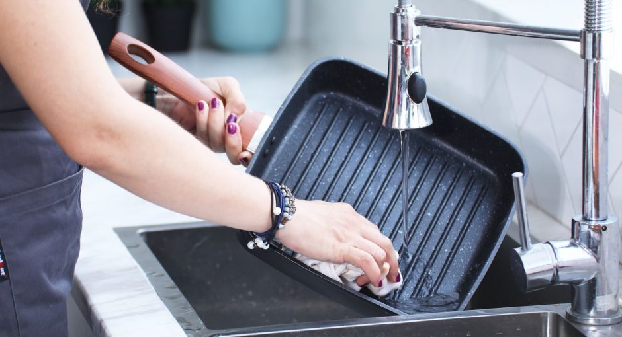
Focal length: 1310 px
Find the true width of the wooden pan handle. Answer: Approx. 3 centimetres
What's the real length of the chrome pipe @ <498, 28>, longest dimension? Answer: Approx. 15 centimetres
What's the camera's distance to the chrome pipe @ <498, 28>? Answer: Approx. 120 centimetres
